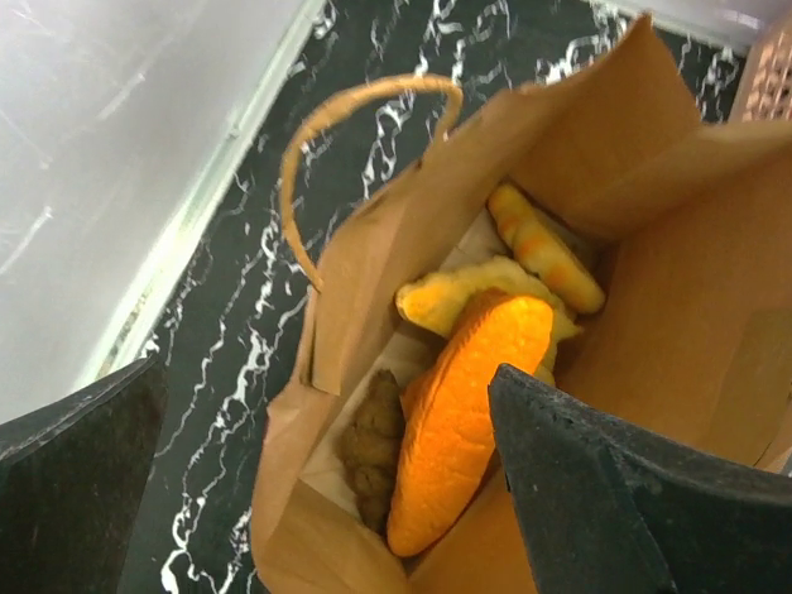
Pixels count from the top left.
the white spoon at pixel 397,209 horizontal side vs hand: white spoon not found
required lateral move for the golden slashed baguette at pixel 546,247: right
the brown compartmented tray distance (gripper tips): not found
